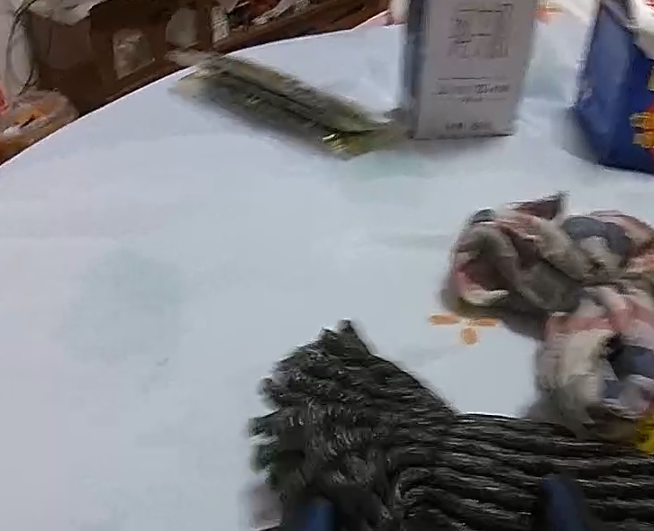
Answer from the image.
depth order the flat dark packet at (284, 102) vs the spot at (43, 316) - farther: flat dark packet at (284, 102)
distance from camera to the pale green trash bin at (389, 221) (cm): pale green trash bin not visible
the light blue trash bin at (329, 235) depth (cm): can't see any light blue trash bin
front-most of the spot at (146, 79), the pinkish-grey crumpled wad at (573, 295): pinkish-grey crumpled wad at (573, 295)
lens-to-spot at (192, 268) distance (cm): 19.5
